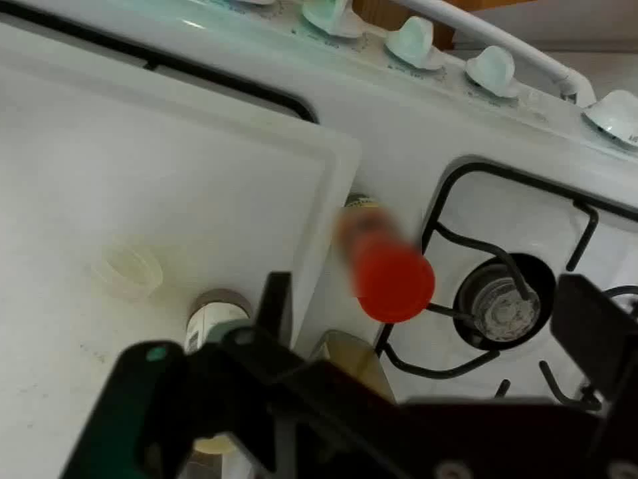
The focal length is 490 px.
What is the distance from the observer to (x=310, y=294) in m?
0.347

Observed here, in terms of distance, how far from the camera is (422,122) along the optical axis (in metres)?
0.337

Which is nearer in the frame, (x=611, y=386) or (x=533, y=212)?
(x=611, y=386)

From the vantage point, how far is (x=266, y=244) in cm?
32.8

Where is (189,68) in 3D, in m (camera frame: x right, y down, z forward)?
(-0.078, -0.103, 0.295)

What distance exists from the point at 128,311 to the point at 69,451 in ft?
0.407

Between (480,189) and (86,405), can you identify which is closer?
(86,405)

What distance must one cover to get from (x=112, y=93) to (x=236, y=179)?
0.085 metres

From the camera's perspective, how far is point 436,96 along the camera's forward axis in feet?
1.118

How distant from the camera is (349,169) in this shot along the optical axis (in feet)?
1.043

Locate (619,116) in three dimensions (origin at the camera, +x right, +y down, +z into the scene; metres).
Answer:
(0.243, -0.100, 0.392)

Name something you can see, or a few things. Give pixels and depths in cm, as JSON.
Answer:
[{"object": "small translucent cup", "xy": [129, 271], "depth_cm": 31.9}, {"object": "white stove", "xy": [391, 150], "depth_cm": 34.3}]

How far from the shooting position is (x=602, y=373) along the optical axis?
130 millimetres

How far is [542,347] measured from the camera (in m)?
0.465

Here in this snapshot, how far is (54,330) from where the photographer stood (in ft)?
1.070

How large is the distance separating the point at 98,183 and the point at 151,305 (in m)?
0.087

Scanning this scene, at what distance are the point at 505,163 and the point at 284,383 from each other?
1.047ft

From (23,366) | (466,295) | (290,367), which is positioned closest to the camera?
(290,367)
